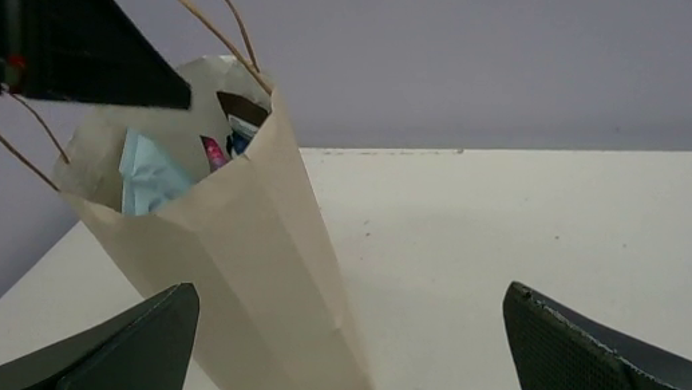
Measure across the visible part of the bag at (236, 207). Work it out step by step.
Physical size ≈ 15.6 cm
Opposite edges: (121, 269), (305, 171)
Size in the image = √((305 − 121)² + (269 − 171)²) = 208 px
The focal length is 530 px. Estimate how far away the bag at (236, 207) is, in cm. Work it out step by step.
Depth = focal length × physical size ÷ size in the image = 530 × 15.6 ÷ 208 = 39.8 cm
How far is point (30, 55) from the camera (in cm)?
24.6
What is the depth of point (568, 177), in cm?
71.6
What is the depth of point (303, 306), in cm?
43.6
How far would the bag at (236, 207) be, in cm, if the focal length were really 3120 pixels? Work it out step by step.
Depth = focal length × physical size ÷ size in the image = 3120 × 15.6 ÷ 208 = 234.0 cm
